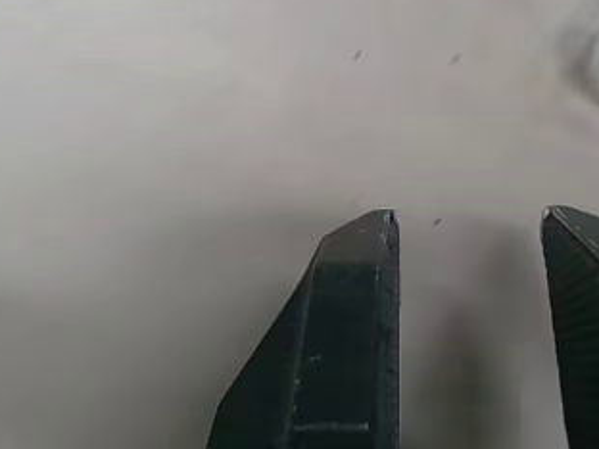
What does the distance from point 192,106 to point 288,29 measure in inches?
0.92

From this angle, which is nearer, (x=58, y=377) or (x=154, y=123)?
(x=58, y=377)

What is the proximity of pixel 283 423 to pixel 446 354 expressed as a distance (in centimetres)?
4.4

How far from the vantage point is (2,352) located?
0.110 meters

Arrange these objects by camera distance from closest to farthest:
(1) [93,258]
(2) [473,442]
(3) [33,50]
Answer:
(2) [473,442] < (1) [93,258] < (3) [33,50]

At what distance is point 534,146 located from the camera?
121 mm

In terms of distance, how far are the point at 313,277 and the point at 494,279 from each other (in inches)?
1.59

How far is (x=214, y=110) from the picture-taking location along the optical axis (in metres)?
0.129

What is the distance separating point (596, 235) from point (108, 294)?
68mm

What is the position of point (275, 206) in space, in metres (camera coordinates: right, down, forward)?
(-0.003, -0.003, 0.119)

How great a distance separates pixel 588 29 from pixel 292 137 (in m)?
0.058

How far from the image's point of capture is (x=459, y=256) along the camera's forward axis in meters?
0.111

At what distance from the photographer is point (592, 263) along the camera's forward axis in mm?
74

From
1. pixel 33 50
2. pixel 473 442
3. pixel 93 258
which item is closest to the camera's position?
pixel 473 442

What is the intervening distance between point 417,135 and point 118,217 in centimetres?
4.9

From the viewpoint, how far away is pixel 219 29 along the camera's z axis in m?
0.139

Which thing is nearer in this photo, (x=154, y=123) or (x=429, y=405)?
(x=429, y=405)

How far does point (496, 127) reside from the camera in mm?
124

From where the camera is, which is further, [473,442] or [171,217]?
[171,217]

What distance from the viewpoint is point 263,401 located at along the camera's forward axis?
67mm

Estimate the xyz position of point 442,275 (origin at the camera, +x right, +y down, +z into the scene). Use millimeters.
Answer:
(21, 7, 110)

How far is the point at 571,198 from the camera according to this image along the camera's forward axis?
0.379 ft

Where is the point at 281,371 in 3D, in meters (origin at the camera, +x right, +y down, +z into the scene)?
(-0.001, 0.013, 0.070)
